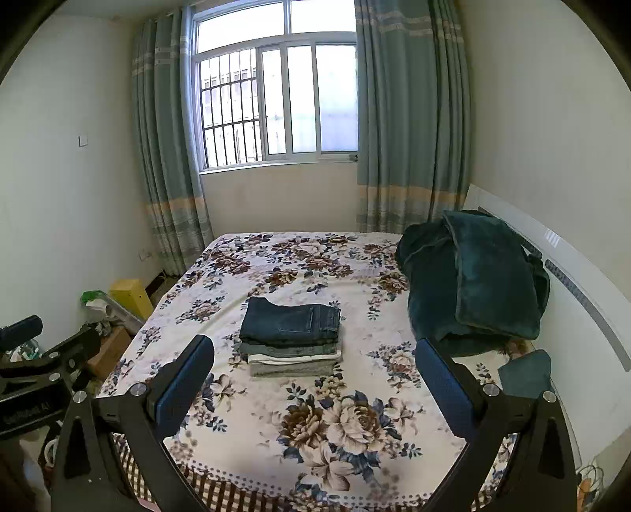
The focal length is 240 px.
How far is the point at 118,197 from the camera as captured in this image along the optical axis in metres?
1.560

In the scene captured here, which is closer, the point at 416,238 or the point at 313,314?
the point at 313,314

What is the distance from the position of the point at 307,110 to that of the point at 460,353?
208.4cm

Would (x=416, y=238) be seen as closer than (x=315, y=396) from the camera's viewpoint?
No

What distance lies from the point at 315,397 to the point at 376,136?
1.780m

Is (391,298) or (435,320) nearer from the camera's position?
(435,320)

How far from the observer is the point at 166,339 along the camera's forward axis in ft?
3.220

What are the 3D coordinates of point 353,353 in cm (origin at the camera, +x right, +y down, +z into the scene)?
(14.9, 36.1, 94.2)

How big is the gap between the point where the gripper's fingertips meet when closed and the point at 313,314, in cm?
76.5

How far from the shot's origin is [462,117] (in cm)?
147.1

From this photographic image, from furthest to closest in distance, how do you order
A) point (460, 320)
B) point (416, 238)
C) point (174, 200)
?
point (174, 200), point (416, 238), point (460, 320)

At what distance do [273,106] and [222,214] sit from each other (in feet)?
3.724

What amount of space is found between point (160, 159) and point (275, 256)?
151.3 cm

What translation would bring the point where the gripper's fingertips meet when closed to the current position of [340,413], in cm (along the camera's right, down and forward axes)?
(7.9, 46.6, 58.3)

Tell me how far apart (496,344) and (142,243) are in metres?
2.894

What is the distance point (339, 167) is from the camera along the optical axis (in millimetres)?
1884

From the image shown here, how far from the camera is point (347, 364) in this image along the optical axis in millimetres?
894

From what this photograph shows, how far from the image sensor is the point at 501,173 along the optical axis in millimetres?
1248

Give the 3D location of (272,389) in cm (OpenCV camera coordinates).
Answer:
(-16.5, 45.2, 79.4)

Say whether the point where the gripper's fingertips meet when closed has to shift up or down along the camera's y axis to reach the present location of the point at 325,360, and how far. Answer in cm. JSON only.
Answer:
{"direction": "down", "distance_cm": 30.5}

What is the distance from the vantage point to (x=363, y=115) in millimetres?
1566

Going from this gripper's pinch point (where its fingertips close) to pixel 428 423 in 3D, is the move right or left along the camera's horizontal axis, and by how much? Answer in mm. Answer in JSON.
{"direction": "right", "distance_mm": 380}

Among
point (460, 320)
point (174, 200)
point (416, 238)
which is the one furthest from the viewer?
point (174, 200)

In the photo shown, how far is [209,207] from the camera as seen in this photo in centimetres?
213.7

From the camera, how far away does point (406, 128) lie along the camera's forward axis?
1.555 metres

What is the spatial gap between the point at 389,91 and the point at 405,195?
87.7 centimetres

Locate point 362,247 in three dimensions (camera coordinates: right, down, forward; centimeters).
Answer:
(31.5, -13.3, 166.1)
